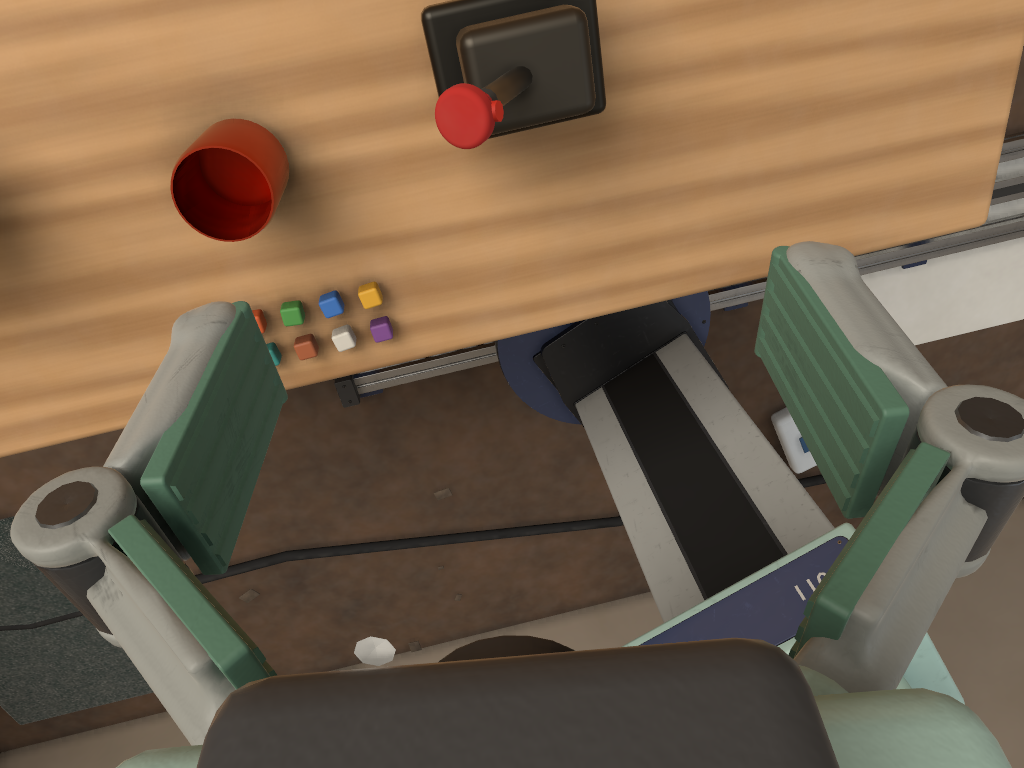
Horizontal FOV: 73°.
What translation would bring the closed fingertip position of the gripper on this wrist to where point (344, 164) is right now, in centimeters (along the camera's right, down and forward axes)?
(-14.7, -18.0, 47.0)

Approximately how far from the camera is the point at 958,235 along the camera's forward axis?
161.1 cm

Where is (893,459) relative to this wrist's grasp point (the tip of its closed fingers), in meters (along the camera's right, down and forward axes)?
(0.058, 0.023, -0.031)

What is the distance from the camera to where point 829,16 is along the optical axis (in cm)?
60.1

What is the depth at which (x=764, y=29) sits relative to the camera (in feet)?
1.97

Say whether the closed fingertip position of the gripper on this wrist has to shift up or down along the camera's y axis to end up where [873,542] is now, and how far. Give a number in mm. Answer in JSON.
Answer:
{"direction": "down", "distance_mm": 30}

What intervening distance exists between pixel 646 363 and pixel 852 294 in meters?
1.29

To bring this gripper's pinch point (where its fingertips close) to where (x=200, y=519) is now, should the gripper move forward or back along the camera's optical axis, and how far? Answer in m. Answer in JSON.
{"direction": "back", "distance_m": 0.031}

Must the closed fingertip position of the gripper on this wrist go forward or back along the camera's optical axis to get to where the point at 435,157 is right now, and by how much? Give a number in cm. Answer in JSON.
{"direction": "forward", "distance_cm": 47.9}

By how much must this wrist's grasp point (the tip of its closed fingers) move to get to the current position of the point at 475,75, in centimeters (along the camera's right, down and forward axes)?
(-2.5, -19.9, 33.8)

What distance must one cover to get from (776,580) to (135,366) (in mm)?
651

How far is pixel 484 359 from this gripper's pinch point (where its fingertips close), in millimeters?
1460

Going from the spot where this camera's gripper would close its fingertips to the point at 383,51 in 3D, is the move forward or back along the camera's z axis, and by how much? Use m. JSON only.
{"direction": "forward", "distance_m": 0.428}

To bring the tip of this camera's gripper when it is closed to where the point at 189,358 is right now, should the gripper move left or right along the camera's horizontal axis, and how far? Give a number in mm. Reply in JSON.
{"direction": "left", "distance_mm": 54}

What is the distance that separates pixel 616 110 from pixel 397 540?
1.50 m

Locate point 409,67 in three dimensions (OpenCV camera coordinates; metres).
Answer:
(-0.085, -0.262, 0.573)

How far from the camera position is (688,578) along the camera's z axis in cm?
99.3

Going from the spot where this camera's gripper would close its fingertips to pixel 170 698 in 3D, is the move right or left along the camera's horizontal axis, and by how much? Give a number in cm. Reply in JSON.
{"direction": "left", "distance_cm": 4.0}

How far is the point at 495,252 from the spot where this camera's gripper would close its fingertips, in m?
0.55

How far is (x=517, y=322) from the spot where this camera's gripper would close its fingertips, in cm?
58.2
